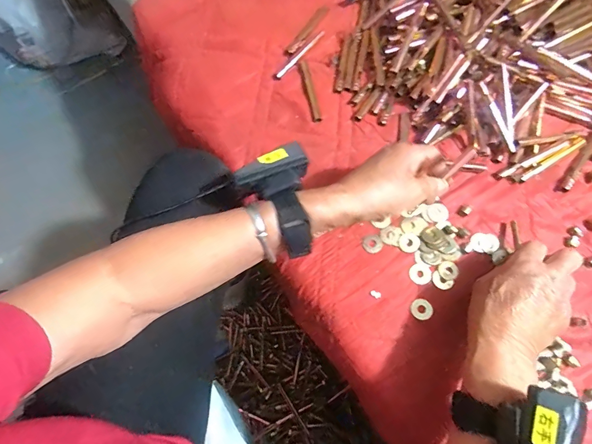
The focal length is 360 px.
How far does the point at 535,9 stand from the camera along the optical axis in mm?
438

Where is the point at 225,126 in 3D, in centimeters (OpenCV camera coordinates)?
(-8.6, -11.6, 43.8)

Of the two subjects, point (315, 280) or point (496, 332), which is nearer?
point (496, 332)

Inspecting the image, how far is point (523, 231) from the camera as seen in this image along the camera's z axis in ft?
1.314

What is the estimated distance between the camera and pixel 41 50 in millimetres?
920

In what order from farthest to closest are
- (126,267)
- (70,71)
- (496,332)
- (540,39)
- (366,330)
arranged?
(70,71)
(540,39)
(366,330)
(496,332)
(126,267)

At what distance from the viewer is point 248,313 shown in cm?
75.9

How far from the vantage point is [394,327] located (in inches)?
14.81

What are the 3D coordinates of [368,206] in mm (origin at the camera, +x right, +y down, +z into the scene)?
(62, -14, 310)

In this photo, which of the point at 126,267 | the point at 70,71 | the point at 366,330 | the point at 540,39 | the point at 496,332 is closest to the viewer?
the point at 126,267

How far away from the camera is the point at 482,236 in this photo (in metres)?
0.399

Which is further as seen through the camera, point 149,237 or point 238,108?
point 238,108

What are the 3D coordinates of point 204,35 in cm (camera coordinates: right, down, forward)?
(-12.5, -25.2, 48.8)

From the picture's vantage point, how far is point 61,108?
1006 millimetres

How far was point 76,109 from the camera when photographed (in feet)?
3.325

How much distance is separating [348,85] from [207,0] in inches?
9.55

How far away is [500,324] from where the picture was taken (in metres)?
0.304

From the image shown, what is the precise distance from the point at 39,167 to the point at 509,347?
1.225 meters

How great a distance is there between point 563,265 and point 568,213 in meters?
0.114

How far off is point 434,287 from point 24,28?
3.508 feet

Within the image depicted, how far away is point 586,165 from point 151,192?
0.482 meters

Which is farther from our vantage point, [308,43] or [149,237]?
[308,43]

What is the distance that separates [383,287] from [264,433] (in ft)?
1.578
